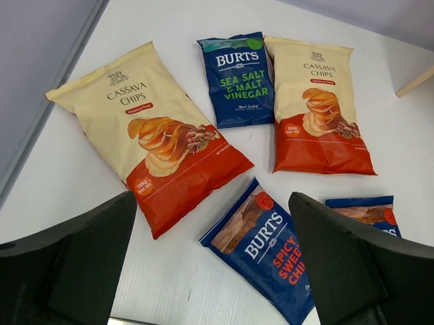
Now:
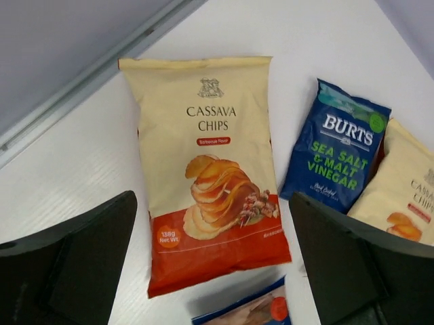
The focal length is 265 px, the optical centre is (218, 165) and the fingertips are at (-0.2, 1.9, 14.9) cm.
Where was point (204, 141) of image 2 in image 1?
[132, 111]
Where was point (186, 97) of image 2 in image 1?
[102, 90]
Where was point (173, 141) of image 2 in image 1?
[109, 121]
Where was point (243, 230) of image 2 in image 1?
[197, 156]
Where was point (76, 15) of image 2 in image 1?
out of view
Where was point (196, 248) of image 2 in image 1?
[168, 183]
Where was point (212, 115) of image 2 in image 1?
[128, 92]
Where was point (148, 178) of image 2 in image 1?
[107, 156]
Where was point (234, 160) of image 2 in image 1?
[164, 116]
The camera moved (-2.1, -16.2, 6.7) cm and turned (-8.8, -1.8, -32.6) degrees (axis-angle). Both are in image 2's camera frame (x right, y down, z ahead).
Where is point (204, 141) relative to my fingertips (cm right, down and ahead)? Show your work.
Same point in image 1: (132, 111)
Lens distortion: small
Corrected for the turn = (132, 111) rotated by (8.8, 1.8, 32.6) degrees = (192, 31)
Parallax in y = 31 - 141 = -110 px
Pixels from centre = 31 - 165 = -134 px
Depth = (focal length × move down - pixels from centre × move ahead) / parallax = (265 × (-16.2) - (-134) × 6.7) / (-110) = (-4293 - (-897.8)) / (-110) = -3395.2 / (-110) = 30.9 cm
Right of the camera = (x - centre x) × depth / focal length = (204 - 218) × 30.9 / 265 = -1.6 cm
Down from the camera = (y - centre y) × depth / focal length = (141 - 165) × 30.9 / 265 = -2.8 cm
From the fingertips = (right, down, depth) - fingertips = (-1.6, -2.8, 30.9) - (-0.2, 1.9, 14.9) = (-1.4, -4.7, 16.0) cm
Between the fingers? no
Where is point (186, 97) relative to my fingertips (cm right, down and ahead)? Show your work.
Same point in image 1: (102, 90)
Lens distortion: small
Corrected for the turn = (102, 90) rotated by (8.8, 1.8, 32.6) degrees = (177, -6)
Parallax in y = -6 - 97 = -103 px
Pixels from centre = -6 - 165 = -171 px
Depth = (focal length × move down - pixels from centre × move ahead) / parallax = (265 × (-16.2) - (-171) × 6.7) / (-103) = (-4293 - (-1145.7)) / (-103) = -3147.3 / (-103) = 30.6 cm
Right of the camera = (x - centre x) × depth / focal length = (186 - 218) × 30.6 / 265 = -3.7 cm
Down from the camera = (y - centre y) × depth / focal length = (97 - 165) × 30.6 / 265 = -7.9 cm
From the fingertips = (right, down, depth) - fingertips = (-3.7, -7.9, 30.6) - (-0.2, 1.9, 14.9) = (-3.5, -9.8, 15.7) cm
Between the fingers? no
